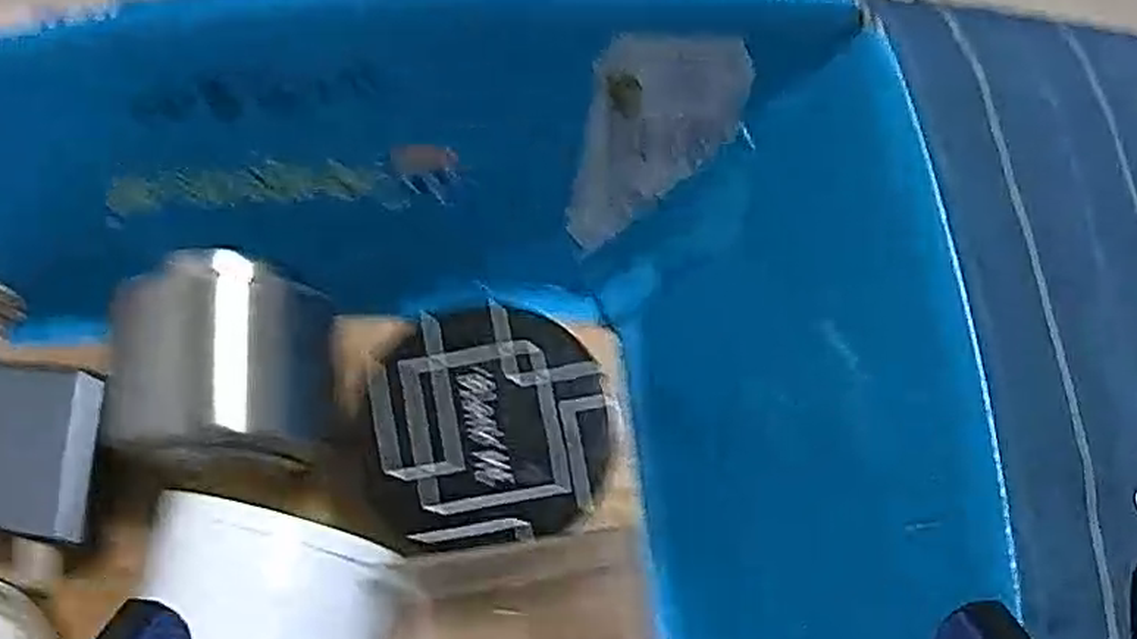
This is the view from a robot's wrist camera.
If someone blew on the blue box at (789,373) from the side facing away from the middle of the photo, which way would it drift in the image, right or left?
1) right 2) left
-> 2)
Which side of the image, left or right, is nearer to the steel cup?
1) right 2) left
-> 2)
